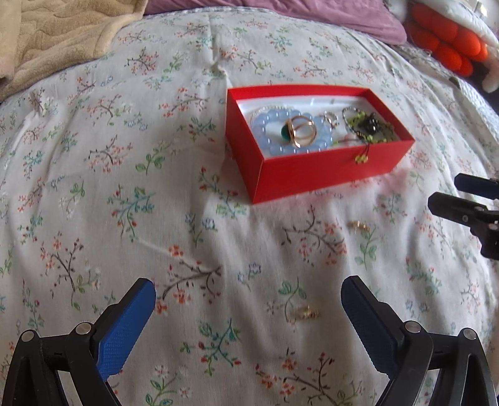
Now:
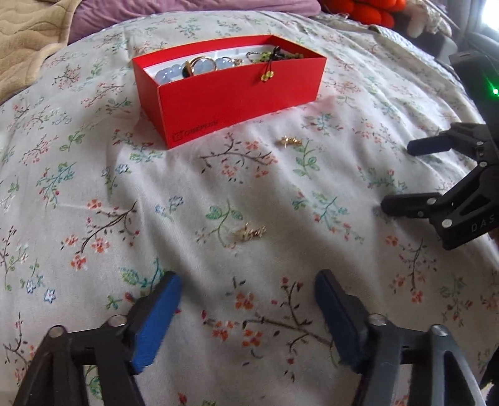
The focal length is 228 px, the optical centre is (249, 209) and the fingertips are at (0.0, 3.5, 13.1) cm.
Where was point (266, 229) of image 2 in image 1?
[320, 312]
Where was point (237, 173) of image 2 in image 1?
[311, 254]
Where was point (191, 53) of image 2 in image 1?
[287, 94]
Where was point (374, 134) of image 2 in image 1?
[430, 227]
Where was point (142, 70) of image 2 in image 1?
[236, 107]
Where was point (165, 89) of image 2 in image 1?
[268, 164]
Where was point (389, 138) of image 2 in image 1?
[441, 231]
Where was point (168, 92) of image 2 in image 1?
[270, 167]
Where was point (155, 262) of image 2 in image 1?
[228, 322]
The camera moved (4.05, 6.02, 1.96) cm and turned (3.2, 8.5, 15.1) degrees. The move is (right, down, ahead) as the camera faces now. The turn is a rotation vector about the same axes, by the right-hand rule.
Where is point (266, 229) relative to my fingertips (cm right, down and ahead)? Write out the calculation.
In image 1: (320, 312)
Lens distortion: too large to triangulate
Estimated depth ≈ 13.8 cm
Right of the camera = (x - centre x) * depth / focal length = (266 - 249) * 13.8 / 228 = 1.0 cm
Down from the camera = (y - centre y) * depth / focal length = (229 - 209) * 13.8 / 228 = 1.2 cm
From the fingertips = (right, down, depth) - fingertips = (1.0, 1.2, 13.8) - (0.0, 3.5, 13.1) = (1.0, -2.3, 0.7) cm
Between the fingers? no
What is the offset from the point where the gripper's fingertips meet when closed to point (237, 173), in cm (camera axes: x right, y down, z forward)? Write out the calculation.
In image 1: (311, 254)
Lens distortion: small
With the camera's turn undone = (311, 254) rotated by (-3.2, -8.5, -15.1) degrees = (288, 253)
Parallax in y = 253 - 173 = 80 px
Pixels from centre = 253 - 209 = 44 px
Depth = (focal length * move down - pixels from centre * move ahead) / parallax = (228 * 6.02 - 44 * 1.96) / 80 = (1372.56 - 86.24) / 80 = 1286.32 / 80 = 16.1 cm
Right of the camera = (x - centre x) * depth / focal length = (237 - 249) * 16.1 / 228 = -0.8 cm
Down from the camera = (y - centre y) * depth / focal length = (173 - 209) * 16.1 / 228 = -2.5 cm
From the fingertips = (right, down, depth) - fingertips = (-0.8, -2.5, 16.1) - (0.0, 3.5, 13.1) = (-0.8, -6.0, 3.0) cm
Between the fingers? no
